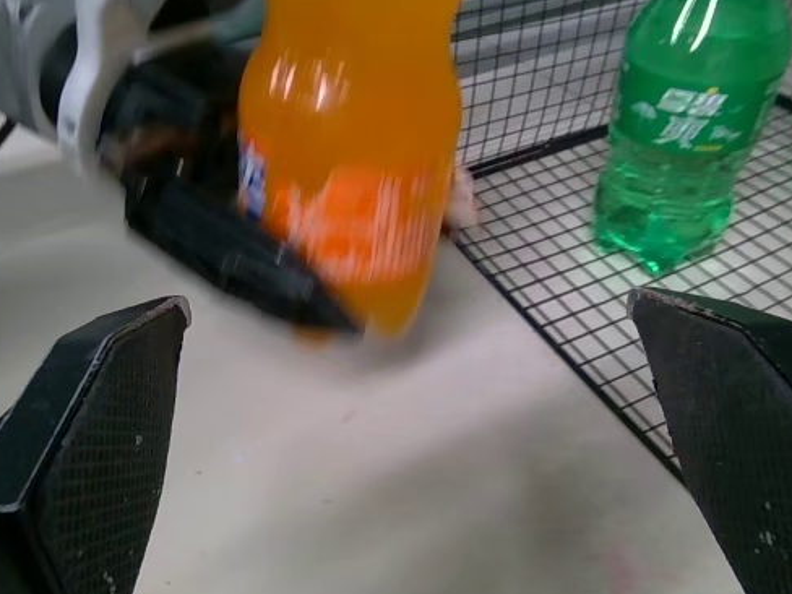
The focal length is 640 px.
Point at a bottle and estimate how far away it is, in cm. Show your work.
Location: (710, 44)
Opposite edges: (625, 47), (773, 101)
Size in the image = sqrt((773 - 625)^2 + (101 - 47)^2) = 158 px
True size: about 6.0 cm
Depth = focal length * true size / size in the image = 640 * 6.0 / 158 = 24.3 cm
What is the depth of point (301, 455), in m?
0.238
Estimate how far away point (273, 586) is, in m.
0.201
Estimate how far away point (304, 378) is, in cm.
26.5
